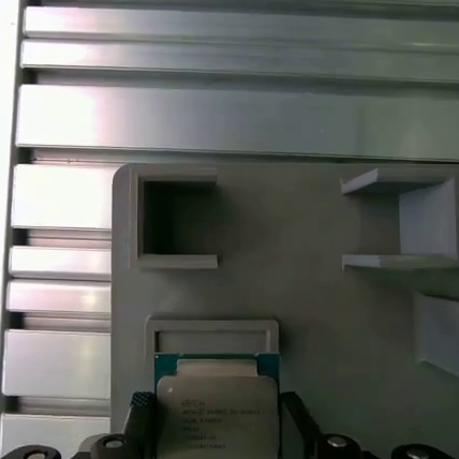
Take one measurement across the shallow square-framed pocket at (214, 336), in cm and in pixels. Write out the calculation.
Actual span ≈ 5.7 cm
Edge pixels: (146, 340), (278, 333)
Apparent span = √((278 - 146)² + (340 - 333)²) = 132 px
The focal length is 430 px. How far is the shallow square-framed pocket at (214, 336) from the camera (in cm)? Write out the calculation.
Depth = focal length · actual span / apparent span = 430 · 5.7 / 132 = 18.6 cm
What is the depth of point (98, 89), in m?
0.208
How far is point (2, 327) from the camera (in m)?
0.202
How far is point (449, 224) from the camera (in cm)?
16.2
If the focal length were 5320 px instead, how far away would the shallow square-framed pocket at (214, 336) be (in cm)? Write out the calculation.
Depth = focal length · actual span / apparent span = 5320 · 5.7 / 132 = 229.7 cm
